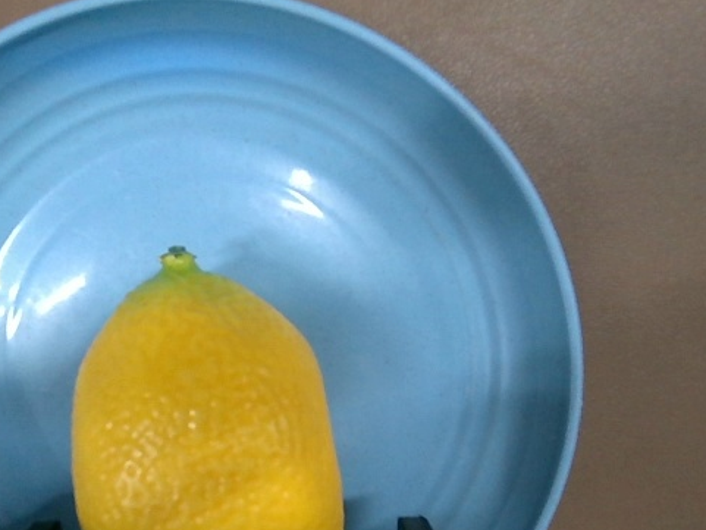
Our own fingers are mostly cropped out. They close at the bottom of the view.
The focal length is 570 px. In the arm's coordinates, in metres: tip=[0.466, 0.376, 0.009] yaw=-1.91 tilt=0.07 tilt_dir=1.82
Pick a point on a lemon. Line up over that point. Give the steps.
Lemon: at (209, 474)
Where the gripper would land: (231, 526)
Error right in the picture ≈ 0.003 m
Error up in the picture ≈ 0.039 m
Picture right, in the arm's axes = (cos(yaw), sin(yaw)) = (cos(-1.91), sin(-1.91)) = (-0.333, -0.943)
Picture up, in the arm's axes = (-sin(yaw), cos(yaw)) = (0.943, -0.333)
Move = error right × picture right + error up × picture up = 0.003 × (-0.333, -0.943) + 0.039 × (0.943, -0.333) = (0.036, -0.016) m
Target = tip + move = (0.466, 0.376) + (0.036, -0.016) = (0.502, 0.360) m
Length of the move = √(0.036² + (-0.016)²) = 0.039 m
Lined up before the move (within 0.02 m)? 0.039 ≥ 0.02, so no
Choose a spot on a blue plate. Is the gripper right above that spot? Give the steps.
Blue plate: at (244, 126)
Where the gripper would land: (231, 526)
Error right in the picture ≈ 0.006 m
Error up in the picture ≈ 0.110 m
Picture right, in the arm's axes = (cos(yaw), sin(yaw)) = (cos(-1.91), sin(-1.91)) = (-0.333, -0.943)
Picture up, in the arm's axes = (-sin(yaw), cos(yaw)) = (0.943, -0.333)
Move = error right × picture right + error up × picture up = 0.006 × (-0.333, -0.943) + 0.110 × (0.943, -0.333) = (0.102, -0.042) m
Target = tip + move = (0.466, 0.376) + (0.102, -0.042) = (0.568, 0.334) m
Length of the move = √(0.102² + (-0.042)²) = 0.110 m
Lined up (within 0.02 m)? 0.110 ≥ 0.02, so no
